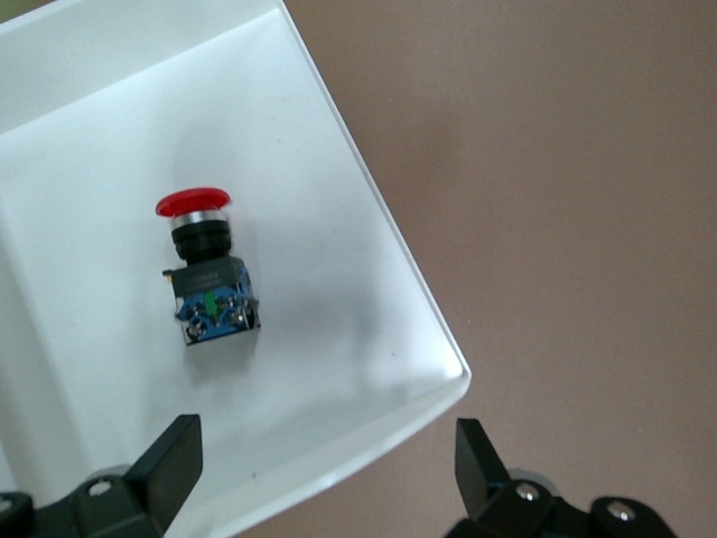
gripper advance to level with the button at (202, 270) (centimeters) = 6.7
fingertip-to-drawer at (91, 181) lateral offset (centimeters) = 15.4 to the left
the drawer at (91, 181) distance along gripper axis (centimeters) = 11.5
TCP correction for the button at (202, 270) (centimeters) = 7.1 to the left / 5.2 up
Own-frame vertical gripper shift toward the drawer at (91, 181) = up
